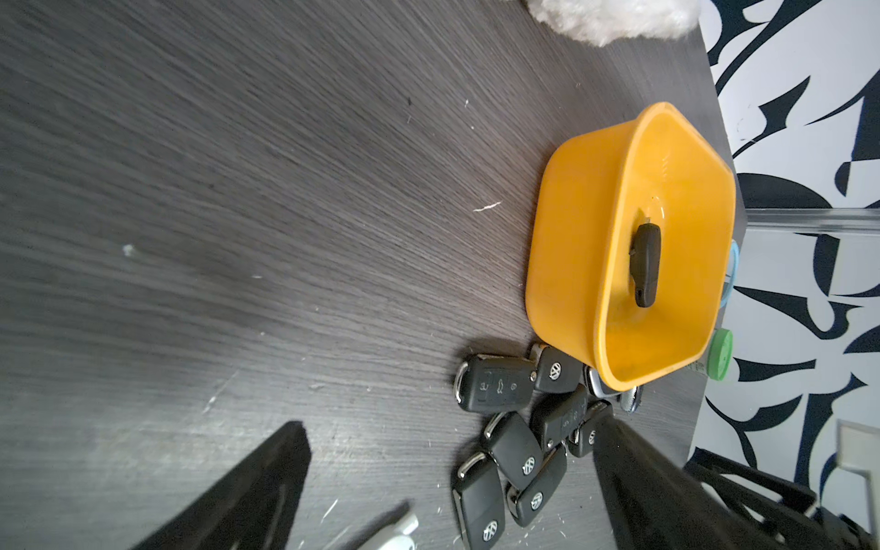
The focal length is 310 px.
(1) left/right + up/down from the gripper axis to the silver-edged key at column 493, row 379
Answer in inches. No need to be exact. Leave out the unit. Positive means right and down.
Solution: [+1, +2]
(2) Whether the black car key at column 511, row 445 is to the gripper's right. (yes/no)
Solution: Yes
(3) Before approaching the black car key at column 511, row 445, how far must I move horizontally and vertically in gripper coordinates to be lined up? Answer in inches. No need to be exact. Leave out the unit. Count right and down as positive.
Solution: [+2, +4]
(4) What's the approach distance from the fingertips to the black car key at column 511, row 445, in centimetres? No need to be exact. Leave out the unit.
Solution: 8
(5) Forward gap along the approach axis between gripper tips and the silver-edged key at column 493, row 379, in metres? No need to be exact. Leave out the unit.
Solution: 0.08
